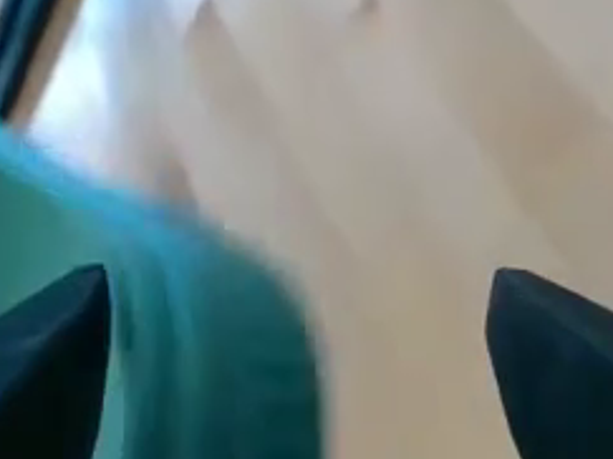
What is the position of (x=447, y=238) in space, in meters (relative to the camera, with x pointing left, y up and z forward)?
(-0.060, -0.003, 0.361)

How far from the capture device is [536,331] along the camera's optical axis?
95 mm

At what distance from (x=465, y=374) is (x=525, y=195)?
0.265 ft

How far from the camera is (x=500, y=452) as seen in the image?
34.1 centimetres

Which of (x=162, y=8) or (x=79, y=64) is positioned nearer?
(x=162, y=8)

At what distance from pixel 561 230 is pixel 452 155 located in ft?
0.199

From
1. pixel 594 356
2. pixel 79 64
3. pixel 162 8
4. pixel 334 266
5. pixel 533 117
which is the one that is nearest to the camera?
pixel 594 356

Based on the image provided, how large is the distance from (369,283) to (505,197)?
0.292 feet

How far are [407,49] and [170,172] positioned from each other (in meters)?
0.221

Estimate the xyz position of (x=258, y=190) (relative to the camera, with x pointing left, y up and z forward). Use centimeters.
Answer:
(2.8, 2.3, 46.6)

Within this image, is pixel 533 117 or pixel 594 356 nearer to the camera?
pixel 594 356

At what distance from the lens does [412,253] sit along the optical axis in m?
0.377

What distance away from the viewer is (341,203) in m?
0.413

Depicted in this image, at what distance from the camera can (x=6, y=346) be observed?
79 mm

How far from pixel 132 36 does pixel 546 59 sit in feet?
1.158

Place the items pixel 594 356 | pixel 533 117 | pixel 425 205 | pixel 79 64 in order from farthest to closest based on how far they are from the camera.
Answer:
pixel 79 64 > pixel 425 205 > pixel 533 117 > pixel 594 356

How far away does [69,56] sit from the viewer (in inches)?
26.65

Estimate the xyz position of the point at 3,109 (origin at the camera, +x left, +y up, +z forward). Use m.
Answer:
(0.306, 0.120, 0.795)

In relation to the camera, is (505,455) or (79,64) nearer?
(505,455)

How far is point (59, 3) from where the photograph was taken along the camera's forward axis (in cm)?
69.2

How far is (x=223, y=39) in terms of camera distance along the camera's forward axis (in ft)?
1.616

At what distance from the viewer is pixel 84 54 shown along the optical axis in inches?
25.74
